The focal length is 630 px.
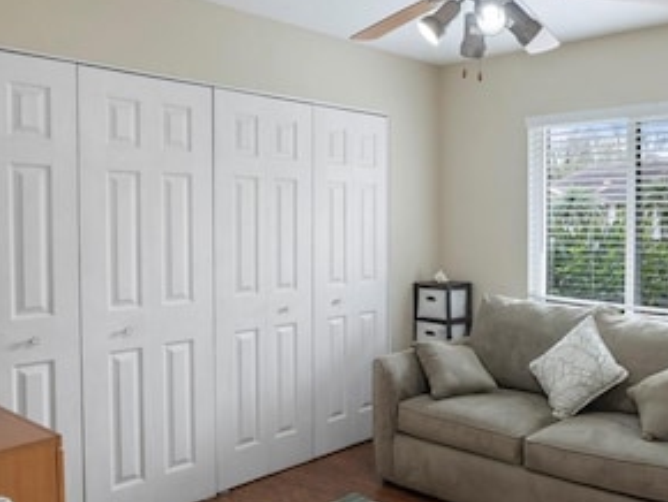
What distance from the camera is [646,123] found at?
3386 millimetres

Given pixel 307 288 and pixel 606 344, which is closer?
pixel 606 344

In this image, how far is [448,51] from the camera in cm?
409

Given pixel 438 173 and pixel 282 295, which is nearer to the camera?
pixel 282 295

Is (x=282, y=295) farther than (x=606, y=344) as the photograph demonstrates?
Yes

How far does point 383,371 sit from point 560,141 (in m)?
1.86

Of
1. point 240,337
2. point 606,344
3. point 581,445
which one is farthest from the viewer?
point 240,337

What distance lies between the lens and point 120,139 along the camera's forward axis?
10.8ft

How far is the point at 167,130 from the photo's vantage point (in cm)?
342

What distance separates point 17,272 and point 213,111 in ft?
3.85

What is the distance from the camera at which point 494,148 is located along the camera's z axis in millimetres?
4219

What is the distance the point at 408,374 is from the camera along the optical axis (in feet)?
11.4

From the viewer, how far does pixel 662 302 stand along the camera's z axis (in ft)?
10.9

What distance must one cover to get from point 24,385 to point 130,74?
147 centimetres

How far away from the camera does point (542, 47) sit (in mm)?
2405

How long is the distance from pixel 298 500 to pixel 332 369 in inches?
34.8

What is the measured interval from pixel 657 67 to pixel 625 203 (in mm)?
818

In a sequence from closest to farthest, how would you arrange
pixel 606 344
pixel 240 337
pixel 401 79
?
pixel 606 344 < pixel 240 337 < pixel 401 79

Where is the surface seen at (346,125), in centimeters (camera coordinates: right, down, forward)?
(12, -80, 408)

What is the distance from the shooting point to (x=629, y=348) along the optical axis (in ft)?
9.78

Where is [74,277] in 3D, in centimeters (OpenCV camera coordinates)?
(-109, 12, 319)

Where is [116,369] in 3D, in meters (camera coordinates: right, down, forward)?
(-0.96, 0.56, 3.32)

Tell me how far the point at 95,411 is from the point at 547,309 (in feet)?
7.63
